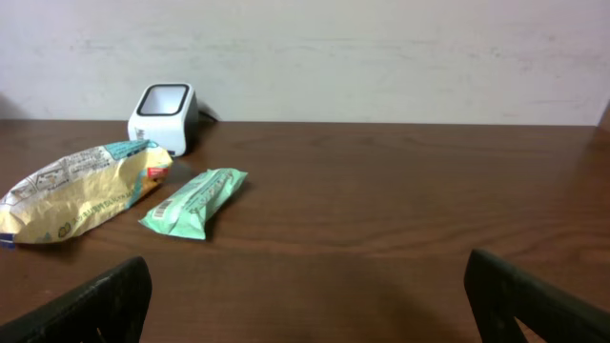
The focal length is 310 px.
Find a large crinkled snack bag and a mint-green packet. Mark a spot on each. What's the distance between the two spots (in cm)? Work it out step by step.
Large crinkled snack bag: pixel (91, 184), depth ≈ 34.6 cm
Mint-green packet: pixel (176, 218), depth ≈ 32.7 cm
Gap across the image ≈ 11.0 cm
Depth gap = 34.6 - 32.7 = 1.9 cm
Total distance = √(gap across the image² + depth gap²) = √(11.0² + 1.9²) = 11.2 cm
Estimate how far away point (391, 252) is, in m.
0.318
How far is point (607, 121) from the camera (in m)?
0.565
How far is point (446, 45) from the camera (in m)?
0.524
